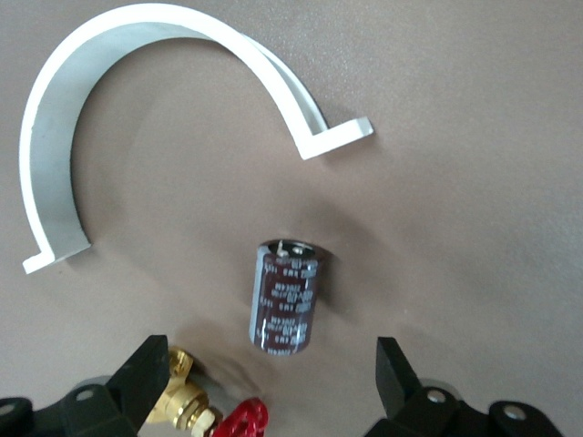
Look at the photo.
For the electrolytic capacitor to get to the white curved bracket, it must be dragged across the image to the left.
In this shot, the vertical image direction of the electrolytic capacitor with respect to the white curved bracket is down.
